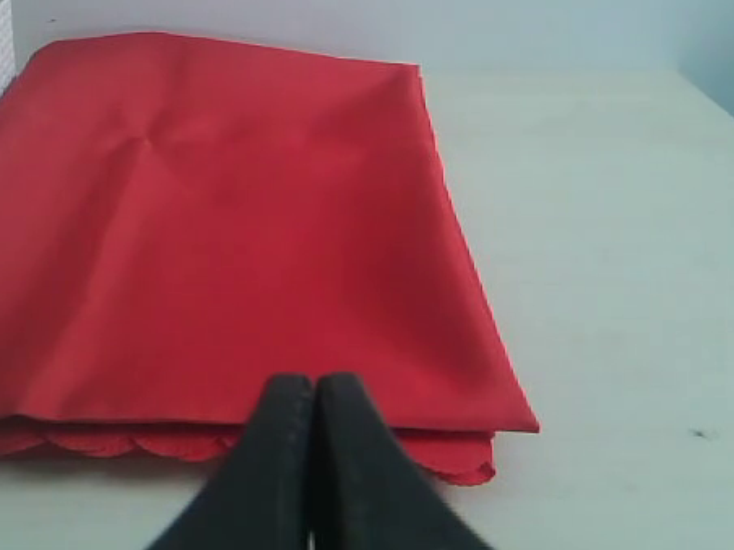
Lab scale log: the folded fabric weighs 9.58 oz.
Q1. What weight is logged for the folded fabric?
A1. The folded fabric is logged at 9.58 oz.

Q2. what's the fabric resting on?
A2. The fabric is resting on a pale, flat surface.

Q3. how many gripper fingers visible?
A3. Two

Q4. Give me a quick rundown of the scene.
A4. A folded red cloth with a scalloped edge showing underneath lies on a pale, light-coloured surface. Dark gripper fingers reach in from the bottom of the frame. The right side of the surface is mostly clear apart from a small dark mark.

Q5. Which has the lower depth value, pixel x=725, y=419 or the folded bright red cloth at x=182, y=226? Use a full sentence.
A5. Of pixel x=725, y=419 and the folded bright red cloth at x=182, y=226, the lower depth value goes to pixel x=725, y=419.

